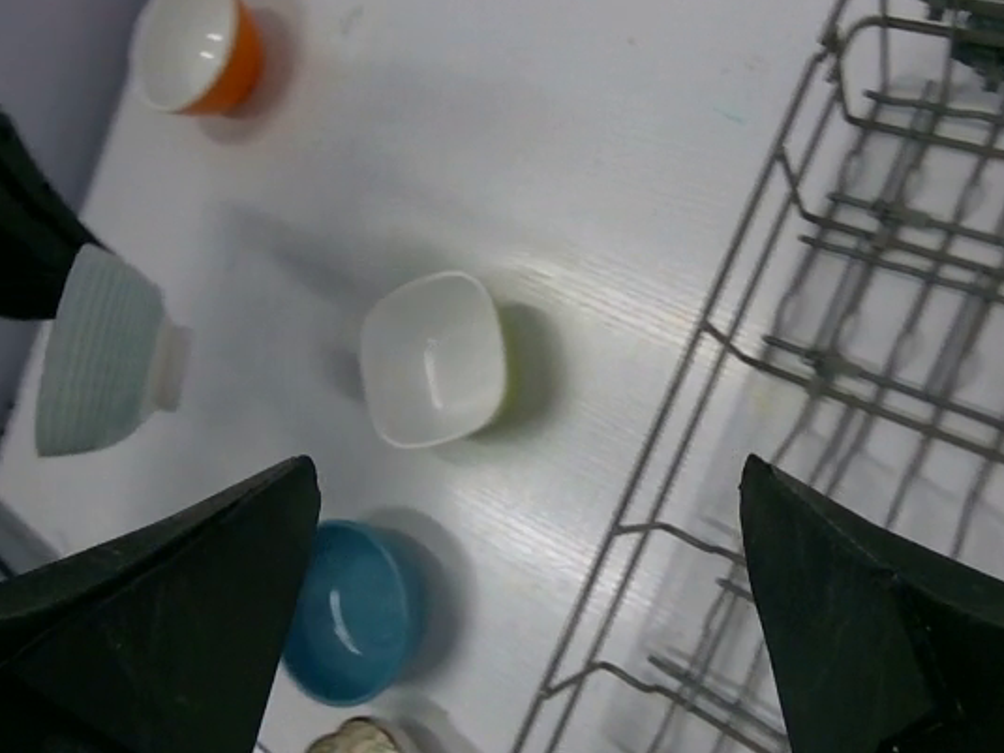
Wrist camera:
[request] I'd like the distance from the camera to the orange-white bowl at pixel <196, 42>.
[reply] I'd say 25.7in.
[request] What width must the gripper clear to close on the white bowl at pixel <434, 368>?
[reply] About 3.6in, judging by the image.
